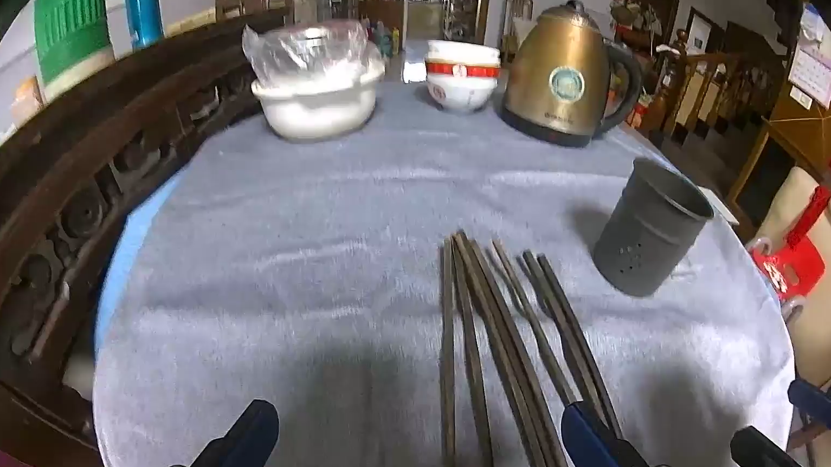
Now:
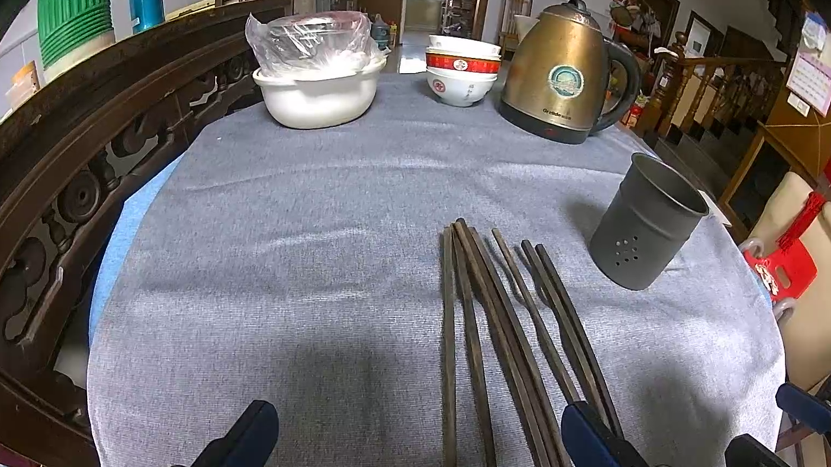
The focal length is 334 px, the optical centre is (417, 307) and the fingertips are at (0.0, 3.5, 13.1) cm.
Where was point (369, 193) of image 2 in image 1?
[370, 205]
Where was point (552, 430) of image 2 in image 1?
[552, 443]
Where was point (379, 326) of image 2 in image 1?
[378, 343]
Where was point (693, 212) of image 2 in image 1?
[697, 217]
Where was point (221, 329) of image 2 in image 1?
[223, 347]
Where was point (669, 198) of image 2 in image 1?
[672, 203]
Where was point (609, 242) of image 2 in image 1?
[613, 250]
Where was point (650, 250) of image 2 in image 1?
[655, 256]
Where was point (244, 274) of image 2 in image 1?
[245, 291]
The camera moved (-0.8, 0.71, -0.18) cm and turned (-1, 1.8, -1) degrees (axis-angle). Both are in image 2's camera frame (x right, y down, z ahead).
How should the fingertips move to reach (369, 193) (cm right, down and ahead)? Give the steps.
Same point in image 1: (370, 205)
Lens distortion: small
Without the rotation = (370, 205) rotated by (1, -1.8, 1) degrees = (361, 197)
Disparity in x = 361 - 369 = -8 px, too small to triangulate
Estimated depth: about 31.8 cm
Right of the camera: about -4.7 cm
Down from the camera: about -11.5 cm
Offset = (right, down, depth) - fingertips = (-4.7, -11.5, 31.8) - (0.0, 3.5, 13.1) = (-4.7, -15.0, 18.7) cm
If I closed now, would that point be between the fingertips? no
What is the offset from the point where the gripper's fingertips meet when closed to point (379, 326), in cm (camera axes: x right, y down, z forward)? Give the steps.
Same point in image 1: (378, 343)
Lens distortion: small
Without the rotation = (378, 343) rotated by (1, -1.8, 1) degrees = (367, 336)
Disparity in x = 367 - 379 = -12 px
Pixels from centre = 367 - 417 = -50 px
Depth = (focal length * move right - pixels from centre * move ahead) / disparity = (334 * (-0.8) - (-50) * (-0.18)) / (-12) = (-267.2 - 9) / (-12) = -276.2 / (-12) = 23.0 cm
Right of the camera = (x - centre x) * depth / focal length = (379 - 417) * 23.0 / 334 = -2.6 cm
Down from the camera = (y - centre y) * depth / focal length = (326 - 307) * 23.0 / 334 = 1.3 cm
Offset = (right, down, depth) - fingertips = (-2.6, 1.3, 23.0) - (0.0, 3.5, 13.1) = (-2.6, -2.2, 9.9) cm
If I closed now, would that point be between the fingertips? no
